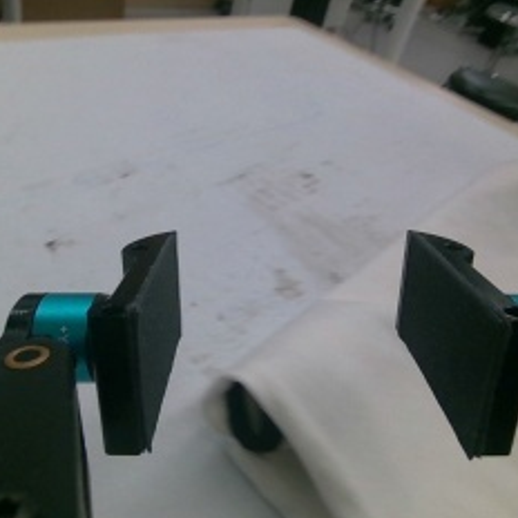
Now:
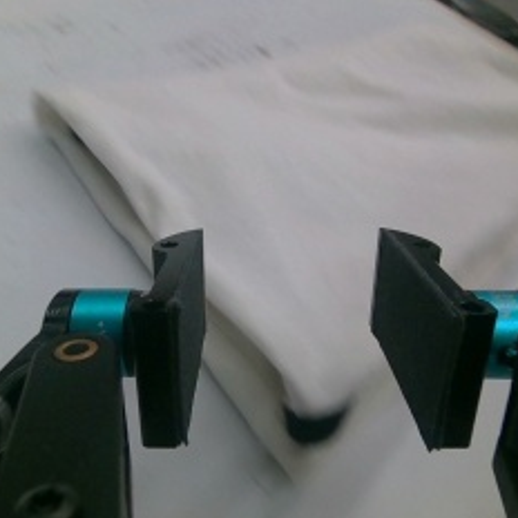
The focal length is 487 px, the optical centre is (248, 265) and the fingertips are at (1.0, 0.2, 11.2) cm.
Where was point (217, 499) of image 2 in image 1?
out of view
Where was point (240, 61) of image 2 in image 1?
[288, 190]
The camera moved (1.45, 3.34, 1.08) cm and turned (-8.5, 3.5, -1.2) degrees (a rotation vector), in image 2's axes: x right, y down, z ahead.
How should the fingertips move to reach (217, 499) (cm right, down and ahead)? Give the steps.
In image 1: out of view, so can't triangulate
Depth: about 13.7 cm
Right of the camera = (x - centre x) * depth / focal length = (217 - 248) * 13.7 / 487 = -0.9 cm
Down from the camera = (y - centre y) * depth / focal length = (499 - 265) * 13.7 / 487 = 6.6 cm
Offset = (right, down, depth) - fingertips = (-0.9, 6.6, 13.7) - (1.0, 0.2, 11.2) = (-1.9, 6.4, 2.5) cm
Between the fingers? no
